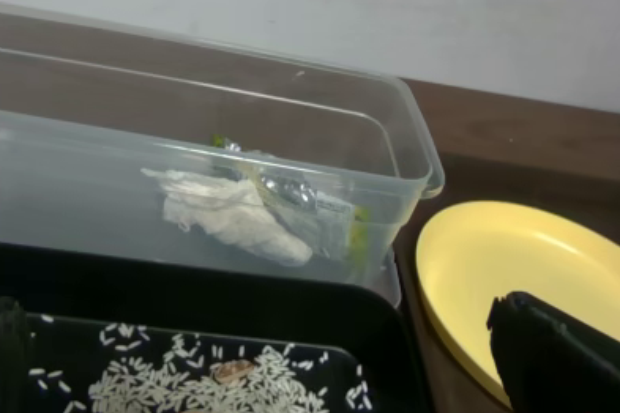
> remaining gripper advance to the yellow plate at (497,248), in centimetres? Roughly is fine. Spell it out.
Twenty-three centimetres.
> Is the yellow plate at (497,248) located at the right of the gripper, in this picture? Reply YES or NO.
YES.
